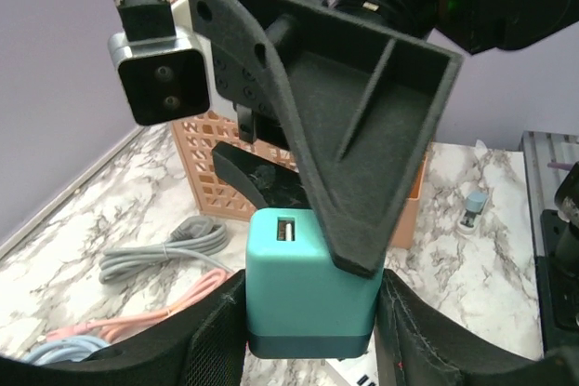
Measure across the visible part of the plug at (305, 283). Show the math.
Real size ≈ 3.9 cm
Edges: (246, 283), (379, 283)
Apparent size = 379 - 246 = 133 px
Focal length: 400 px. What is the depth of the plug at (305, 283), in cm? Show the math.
Distance from the camera = focal length × real size / apparent size = 400 × 3.9 / 133 = 11.7 cm
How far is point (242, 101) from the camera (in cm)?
18.9
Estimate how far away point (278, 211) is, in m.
0.124
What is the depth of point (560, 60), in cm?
64.0
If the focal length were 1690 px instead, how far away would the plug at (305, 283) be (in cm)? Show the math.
Distance from the camera = focal length × real size / apparent size = 1690 × 3.9 / 133 = 49.6 cm
